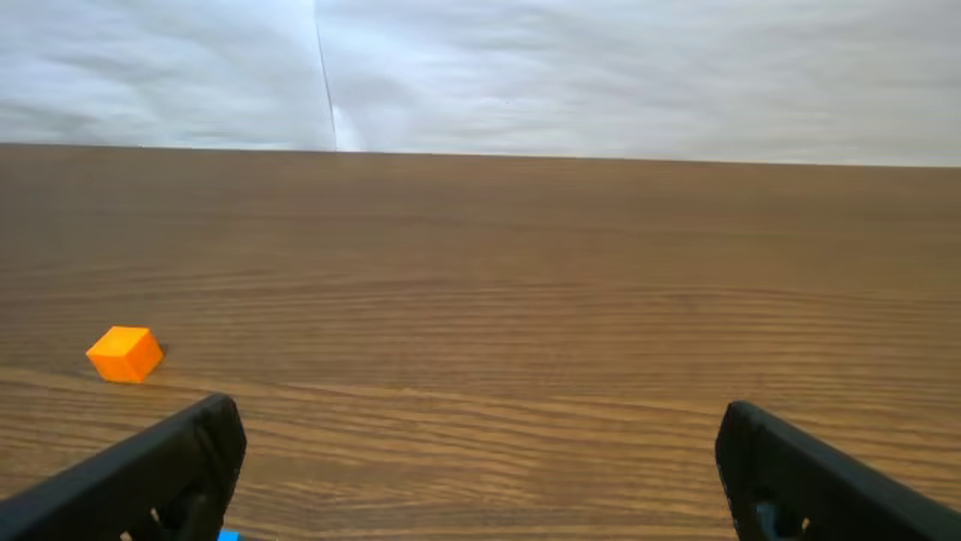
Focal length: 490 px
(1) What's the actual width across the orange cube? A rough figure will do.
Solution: 42 millimetres.
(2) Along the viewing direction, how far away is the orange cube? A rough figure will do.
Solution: 317 millimetres.
